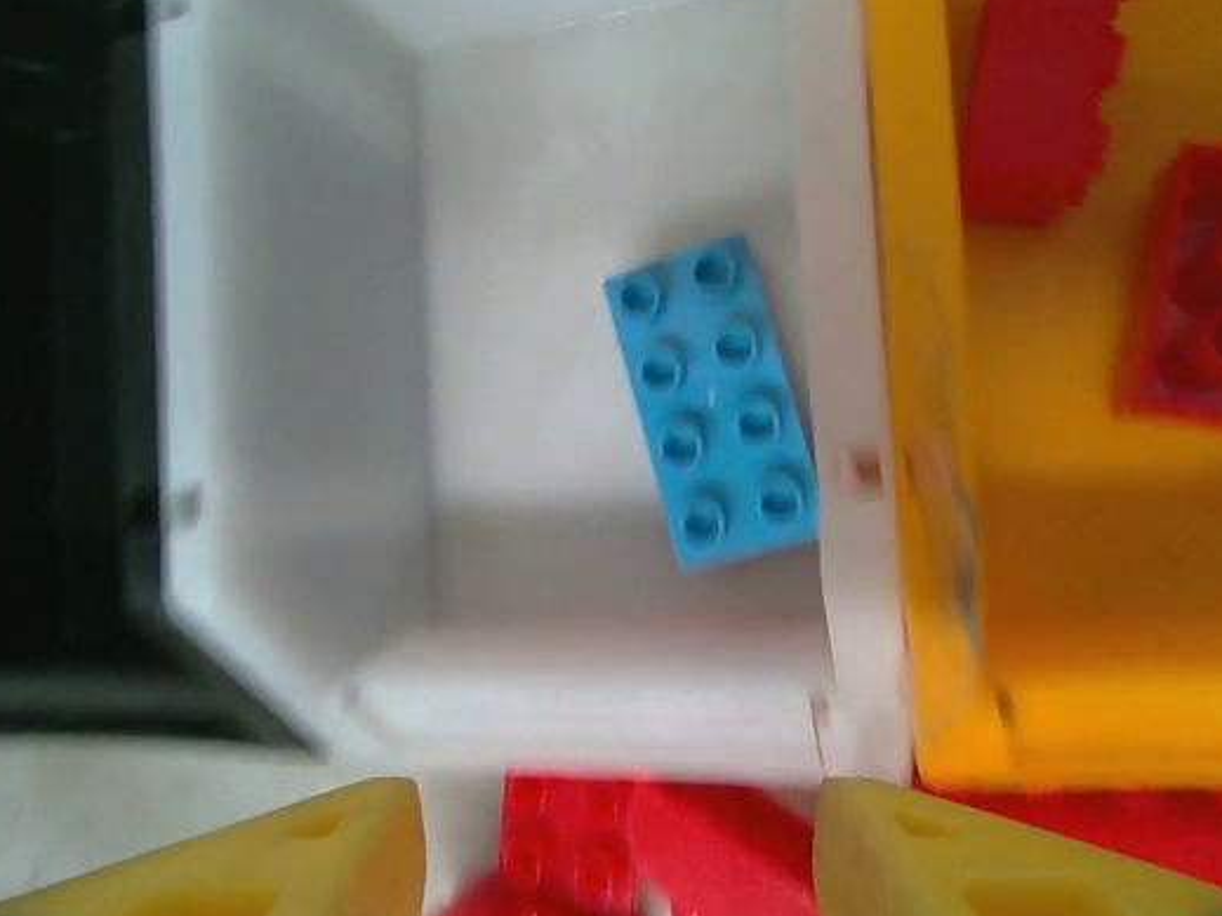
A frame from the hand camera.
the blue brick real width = 31 millimetres.
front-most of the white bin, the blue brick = The blue brick.
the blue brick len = 63 millimetres.
